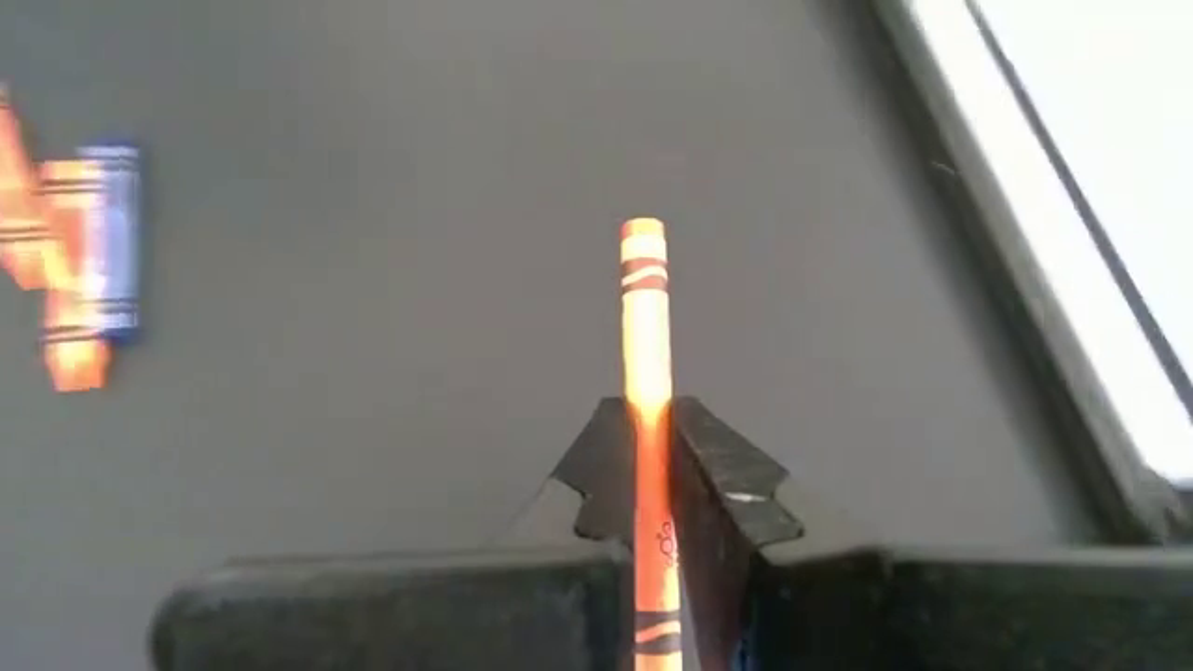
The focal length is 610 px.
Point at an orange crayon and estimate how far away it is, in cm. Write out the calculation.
Location: (77, 347)
Opposite edges: (66, 160), (78, 391)
Span in pixels = sqrt((78 - 66)^2 + (391 - 160)^2) = 231 px
True span ≈ 9.5 cm
Distance from the camera = focal length * true span / span in pixels = 610 * 9.5 / 231 = 25.1 cm
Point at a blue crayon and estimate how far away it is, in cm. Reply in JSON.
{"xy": [114, 222], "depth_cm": 24.1}
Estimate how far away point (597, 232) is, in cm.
28.6
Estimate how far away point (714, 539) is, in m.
0.070
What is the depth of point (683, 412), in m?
0.094
